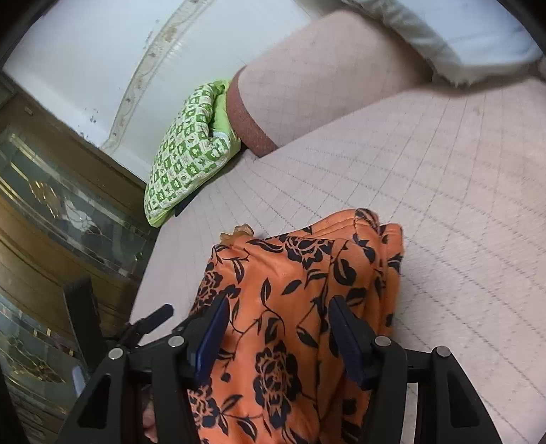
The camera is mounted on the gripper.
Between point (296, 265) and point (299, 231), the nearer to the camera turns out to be point (296, 265).
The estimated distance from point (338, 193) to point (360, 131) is 14.2 centimeters.
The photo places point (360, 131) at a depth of 33.5 centimeters.
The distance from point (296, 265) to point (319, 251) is 2.6 centimeters.
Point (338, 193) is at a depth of 28.9 centimeters.
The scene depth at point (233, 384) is 16.4 centimeters.
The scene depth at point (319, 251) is 18.8 centimeters.
